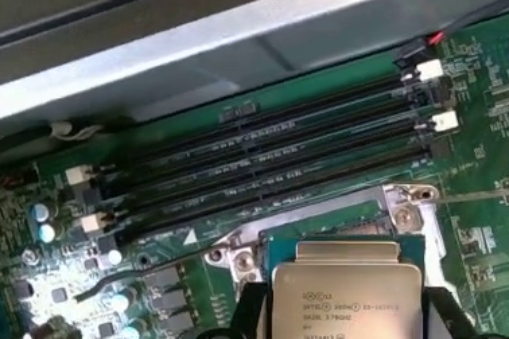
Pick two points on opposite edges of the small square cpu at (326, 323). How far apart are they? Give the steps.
Physical size ≈ 3.8 cm
Edge pixels: (271, 323), (422, 323)
Apparent size = 422 - 271 = 151 px
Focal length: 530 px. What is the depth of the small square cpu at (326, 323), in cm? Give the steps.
Depth = focal length * physical size / apparent size = 530 * 3.8 / 151 = 13.3 cm
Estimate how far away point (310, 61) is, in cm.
19.8
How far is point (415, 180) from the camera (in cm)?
22.2
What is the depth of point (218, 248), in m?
0.225
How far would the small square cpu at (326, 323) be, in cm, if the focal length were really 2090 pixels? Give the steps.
Depth = focal length * physical size / apparent size = 2090 * 3.8 / 151 = 52.6 cm
